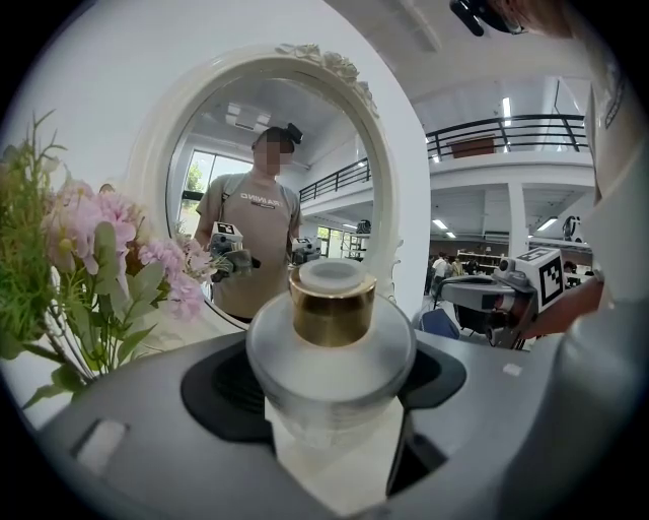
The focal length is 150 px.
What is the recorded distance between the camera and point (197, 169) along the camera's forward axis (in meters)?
3.372

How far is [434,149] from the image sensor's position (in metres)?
2.167

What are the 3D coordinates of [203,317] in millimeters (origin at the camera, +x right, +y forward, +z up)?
(-159, 160, -77)

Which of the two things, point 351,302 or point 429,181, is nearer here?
point 351,302

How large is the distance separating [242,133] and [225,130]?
1.734 feet

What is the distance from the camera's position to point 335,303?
67 millimetres

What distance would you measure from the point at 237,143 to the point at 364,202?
4087 millimetres

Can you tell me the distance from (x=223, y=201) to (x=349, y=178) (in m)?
3.940

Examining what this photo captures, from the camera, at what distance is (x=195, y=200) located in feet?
11.261

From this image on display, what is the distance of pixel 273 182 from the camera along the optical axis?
67.0cm

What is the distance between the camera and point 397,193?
382mm

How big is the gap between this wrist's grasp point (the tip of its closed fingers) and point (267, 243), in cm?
61.7

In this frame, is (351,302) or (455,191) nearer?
(351,302)

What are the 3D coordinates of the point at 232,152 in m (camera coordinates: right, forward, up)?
(-2.779, 3.607, 3.120)

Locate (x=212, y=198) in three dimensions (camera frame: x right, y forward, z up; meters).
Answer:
(-0.479, 0.534, 0.249)

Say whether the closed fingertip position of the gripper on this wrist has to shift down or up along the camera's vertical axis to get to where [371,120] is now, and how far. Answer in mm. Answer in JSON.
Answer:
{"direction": "up", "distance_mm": 413}

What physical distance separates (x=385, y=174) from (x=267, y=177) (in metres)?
0.540

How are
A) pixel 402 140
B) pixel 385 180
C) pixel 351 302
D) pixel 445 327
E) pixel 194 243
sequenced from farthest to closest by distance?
pixel 445 327, pixel 402 140, pixel 385 180, pixel 194 243, pixel 351 302

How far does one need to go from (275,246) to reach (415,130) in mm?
987

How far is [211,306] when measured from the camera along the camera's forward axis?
19.0 cm

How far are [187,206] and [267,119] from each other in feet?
10.880

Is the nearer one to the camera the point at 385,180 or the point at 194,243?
the point at 194,243

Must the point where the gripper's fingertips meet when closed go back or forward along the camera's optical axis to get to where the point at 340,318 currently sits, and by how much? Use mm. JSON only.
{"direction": "back", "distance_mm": 42}

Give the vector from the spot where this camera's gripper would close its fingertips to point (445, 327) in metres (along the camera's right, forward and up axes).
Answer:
(0.751, 0.670, -0.391)

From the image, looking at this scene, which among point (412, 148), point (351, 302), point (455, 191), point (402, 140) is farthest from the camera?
point (455, 191)

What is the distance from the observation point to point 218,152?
3398 millimetres

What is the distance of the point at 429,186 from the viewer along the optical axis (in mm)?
824
